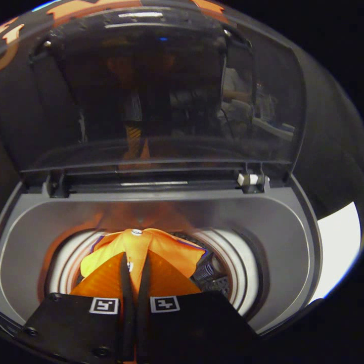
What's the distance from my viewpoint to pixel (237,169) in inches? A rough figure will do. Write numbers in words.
seven inches
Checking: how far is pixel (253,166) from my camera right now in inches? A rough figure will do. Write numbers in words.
eight inches
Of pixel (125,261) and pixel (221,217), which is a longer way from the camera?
pixel (221,217)
